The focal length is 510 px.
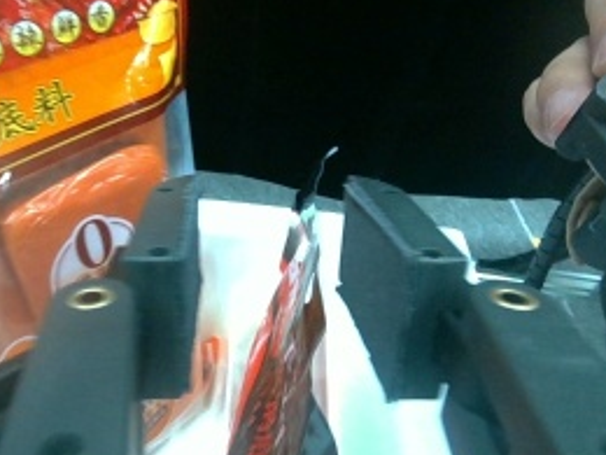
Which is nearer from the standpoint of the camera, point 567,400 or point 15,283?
point 567,400

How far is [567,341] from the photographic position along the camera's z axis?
7.2 cm

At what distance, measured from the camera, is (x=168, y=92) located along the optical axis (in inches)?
6.44

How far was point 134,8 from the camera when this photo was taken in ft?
0.475

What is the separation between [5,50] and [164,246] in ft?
0.260

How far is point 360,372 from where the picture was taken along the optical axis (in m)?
0.285

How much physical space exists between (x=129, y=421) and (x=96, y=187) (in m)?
0.113

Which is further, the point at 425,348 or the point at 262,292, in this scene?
the point at 262,292

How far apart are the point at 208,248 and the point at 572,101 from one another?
143mm

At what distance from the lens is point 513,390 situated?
6.3 centimetres

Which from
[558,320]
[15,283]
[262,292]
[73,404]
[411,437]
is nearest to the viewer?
[73,404]

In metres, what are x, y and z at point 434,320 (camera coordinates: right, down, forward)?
(0.022, 0.016, 0.088)

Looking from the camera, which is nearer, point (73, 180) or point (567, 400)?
point (567, 400)

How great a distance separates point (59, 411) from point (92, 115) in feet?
0.370

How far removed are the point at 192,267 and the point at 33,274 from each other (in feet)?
0.274

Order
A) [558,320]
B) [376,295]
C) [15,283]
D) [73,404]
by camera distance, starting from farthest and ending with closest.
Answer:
[15,283]
[376,295]
[558,320]
[73,404]

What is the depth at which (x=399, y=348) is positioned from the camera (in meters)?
0.090

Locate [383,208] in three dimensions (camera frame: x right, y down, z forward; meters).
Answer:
(0.016, -0.004, 0.104)

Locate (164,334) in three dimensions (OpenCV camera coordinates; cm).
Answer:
(-2.3, 1.8, 8.2)

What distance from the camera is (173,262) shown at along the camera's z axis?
79 mm

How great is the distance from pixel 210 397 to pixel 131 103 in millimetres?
153

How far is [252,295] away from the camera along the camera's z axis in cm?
23.4

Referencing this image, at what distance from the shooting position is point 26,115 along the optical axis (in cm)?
12.9
